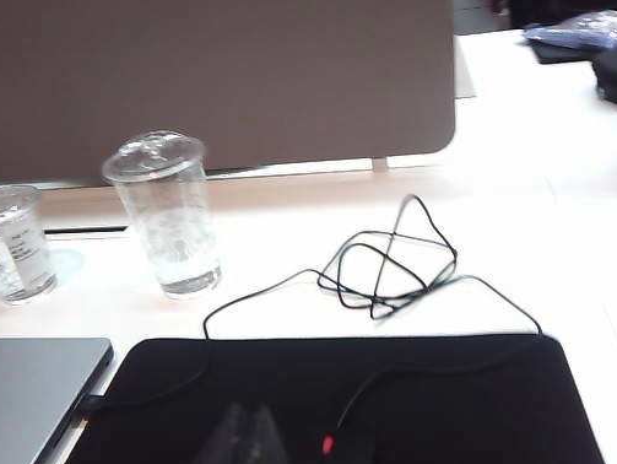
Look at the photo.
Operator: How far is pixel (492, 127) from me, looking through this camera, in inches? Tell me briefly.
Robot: 32.6 inches from the camera.
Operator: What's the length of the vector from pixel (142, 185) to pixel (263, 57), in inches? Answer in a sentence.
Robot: I'd say 10.7 inches.
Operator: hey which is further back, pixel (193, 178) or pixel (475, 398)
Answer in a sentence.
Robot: Pixel (193, 178) is farther.
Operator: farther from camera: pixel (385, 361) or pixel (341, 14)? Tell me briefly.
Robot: Pixel (341, 14).
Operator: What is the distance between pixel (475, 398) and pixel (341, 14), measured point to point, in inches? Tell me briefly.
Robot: 17.3 inches or so.
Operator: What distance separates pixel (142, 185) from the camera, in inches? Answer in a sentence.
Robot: It's about 19.1 inches away.
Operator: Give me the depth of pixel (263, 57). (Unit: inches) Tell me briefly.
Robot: Looks like 26.6 inches.
